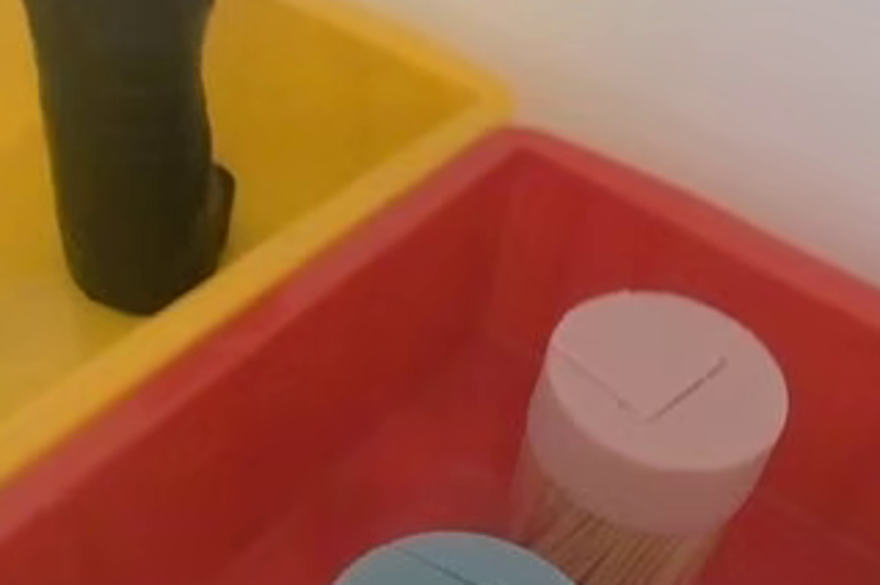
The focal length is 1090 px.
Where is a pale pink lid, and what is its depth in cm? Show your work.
Location: (657, 401)
Edges: (546, 363), (763, 460)
Size in the image = sqrt((763 - 546)^2 + (460 - 363)^2) = 238 px
Real size ≈ 4.5 cm
Depth = focal length * real size / size in the image = 1090 * 4.5 / 238 = 20.6 cm
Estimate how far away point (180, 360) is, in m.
0.22
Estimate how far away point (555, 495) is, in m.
0.22
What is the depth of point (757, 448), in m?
0.20
